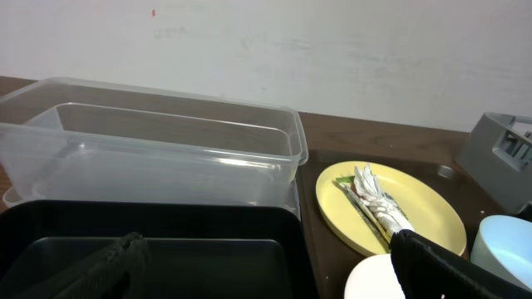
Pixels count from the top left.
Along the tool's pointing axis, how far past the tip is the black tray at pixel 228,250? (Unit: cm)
13.3 centimeters

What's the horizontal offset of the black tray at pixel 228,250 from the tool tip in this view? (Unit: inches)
1.6 inches left

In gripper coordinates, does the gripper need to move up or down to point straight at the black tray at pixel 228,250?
down

